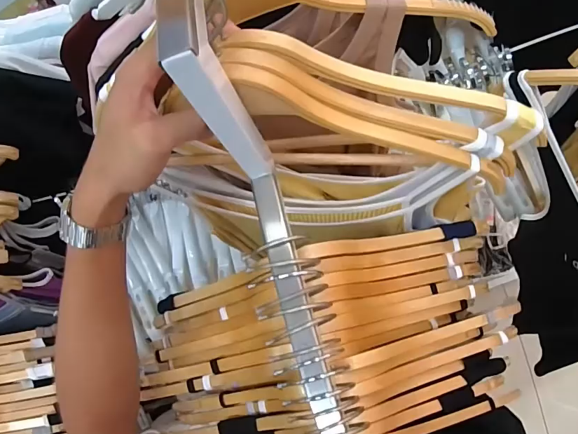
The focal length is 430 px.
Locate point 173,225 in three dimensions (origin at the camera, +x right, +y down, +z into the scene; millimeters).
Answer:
(-201, 10, 728)

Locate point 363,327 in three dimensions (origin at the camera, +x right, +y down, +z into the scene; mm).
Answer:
(65, 98, 368)

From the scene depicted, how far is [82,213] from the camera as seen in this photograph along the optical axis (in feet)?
0.924

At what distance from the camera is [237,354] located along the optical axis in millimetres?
390

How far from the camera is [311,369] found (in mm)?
271

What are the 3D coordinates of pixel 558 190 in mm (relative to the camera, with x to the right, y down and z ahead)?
(275, -34, 382)

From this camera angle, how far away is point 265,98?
27.9 centimetres

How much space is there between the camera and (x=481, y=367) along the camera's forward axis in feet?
1.327

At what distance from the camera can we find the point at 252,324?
0.396m

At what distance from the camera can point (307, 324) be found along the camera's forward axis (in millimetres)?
280

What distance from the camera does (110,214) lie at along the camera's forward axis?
29.2 centimetres

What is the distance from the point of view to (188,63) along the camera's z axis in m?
0.180
